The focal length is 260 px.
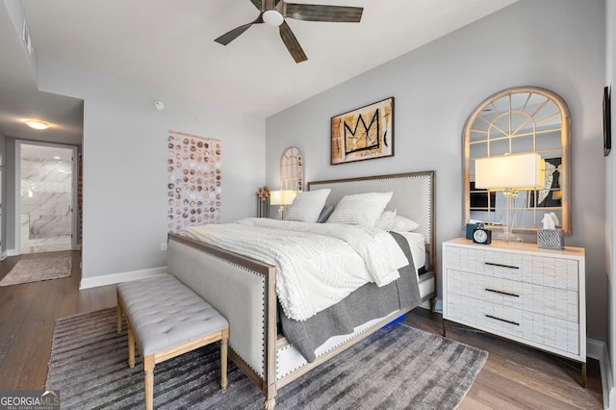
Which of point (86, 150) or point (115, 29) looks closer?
point (115, 29)

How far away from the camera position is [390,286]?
1978mm

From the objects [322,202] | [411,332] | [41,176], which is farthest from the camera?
[41,176]

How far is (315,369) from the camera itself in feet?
5.52

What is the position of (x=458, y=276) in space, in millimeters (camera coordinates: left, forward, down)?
(-1156, 2033, 551)

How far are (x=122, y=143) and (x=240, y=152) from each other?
1.74 meters

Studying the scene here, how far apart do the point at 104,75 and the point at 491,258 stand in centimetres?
467

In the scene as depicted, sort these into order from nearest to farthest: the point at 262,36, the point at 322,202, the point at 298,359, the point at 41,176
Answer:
the point at 298,359 → the point at 262,36 → the point at 322,202 → the point at 41,176

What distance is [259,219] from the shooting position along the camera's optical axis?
120 inches

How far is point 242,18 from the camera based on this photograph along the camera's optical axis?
7.85ft

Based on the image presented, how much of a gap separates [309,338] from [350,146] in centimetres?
266

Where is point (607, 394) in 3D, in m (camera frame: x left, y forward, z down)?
(-1.56, 1.38, 0.98)

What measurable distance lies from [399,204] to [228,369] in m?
2.21

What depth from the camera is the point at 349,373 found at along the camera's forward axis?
164 centimetres

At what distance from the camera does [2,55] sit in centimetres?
224

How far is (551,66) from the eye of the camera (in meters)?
2.03

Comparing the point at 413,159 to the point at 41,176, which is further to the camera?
the point at 41,176

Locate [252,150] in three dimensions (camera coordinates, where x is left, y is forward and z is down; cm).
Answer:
(103, 491, -101)

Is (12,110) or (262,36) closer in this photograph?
(262,36)

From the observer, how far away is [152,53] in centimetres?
291

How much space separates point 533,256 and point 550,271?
115 millimetres

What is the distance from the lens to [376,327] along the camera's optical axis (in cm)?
194

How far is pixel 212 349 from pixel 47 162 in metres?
8.98
